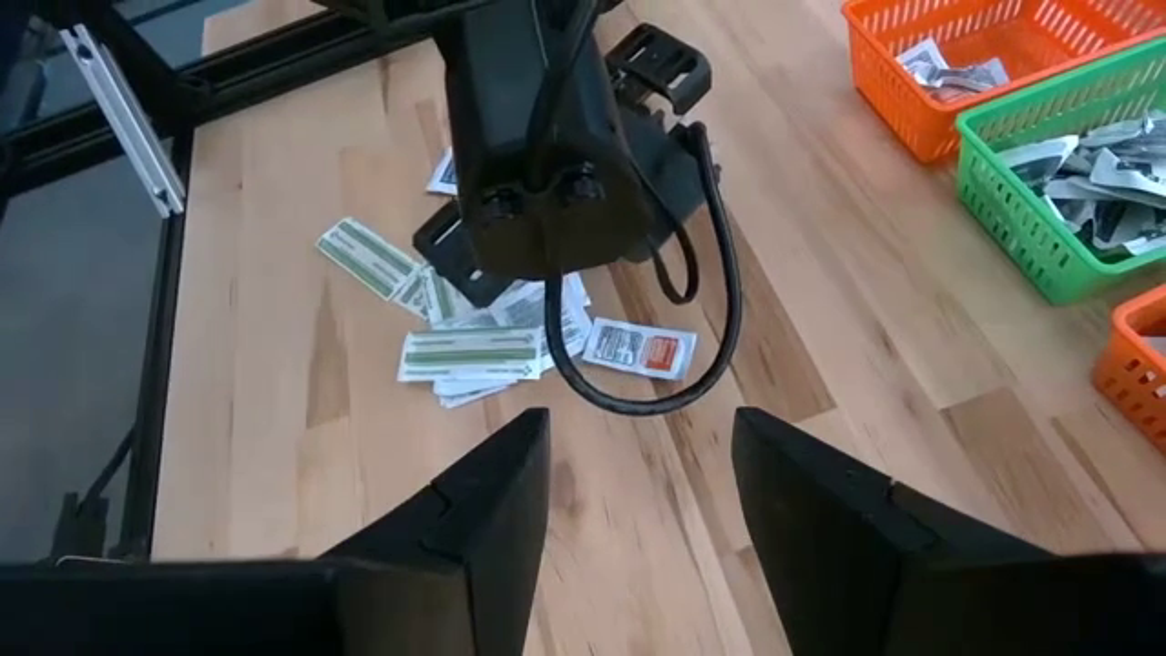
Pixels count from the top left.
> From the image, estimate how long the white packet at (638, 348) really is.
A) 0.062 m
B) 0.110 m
A
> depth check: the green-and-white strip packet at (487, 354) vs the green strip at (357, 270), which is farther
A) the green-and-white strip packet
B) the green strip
B
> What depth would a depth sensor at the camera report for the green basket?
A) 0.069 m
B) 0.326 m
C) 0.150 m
B
